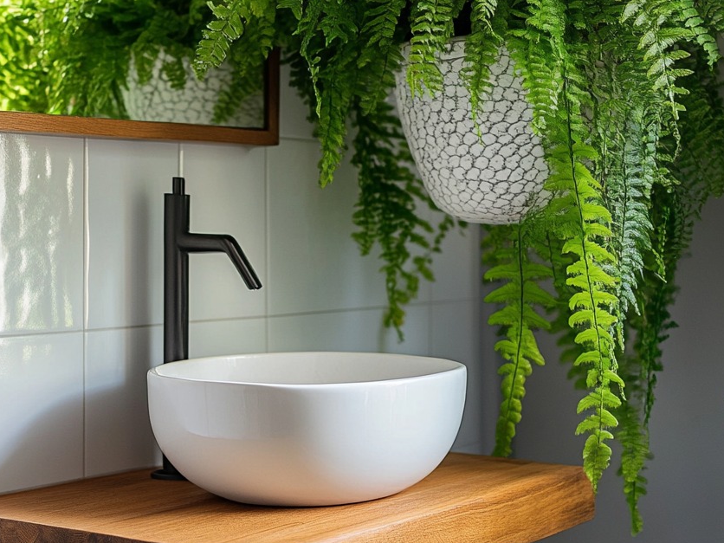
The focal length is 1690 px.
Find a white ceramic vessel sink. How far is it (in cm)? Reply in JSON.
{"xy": [307, 424], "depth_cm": 185.4}
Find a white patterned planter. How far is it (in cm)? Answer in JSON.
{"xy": [474, 158], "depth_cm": 213.0}
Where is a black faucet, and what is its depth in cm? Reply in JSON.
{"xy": [179, 281], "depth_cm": 213.1}
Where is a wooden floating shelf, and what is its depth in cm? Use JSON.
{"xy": [255, 542], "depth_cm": 177.2}
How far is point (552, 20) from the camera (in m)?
1.97
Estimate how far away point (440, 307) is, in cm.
266.2
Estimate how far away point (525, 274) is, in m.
2.20
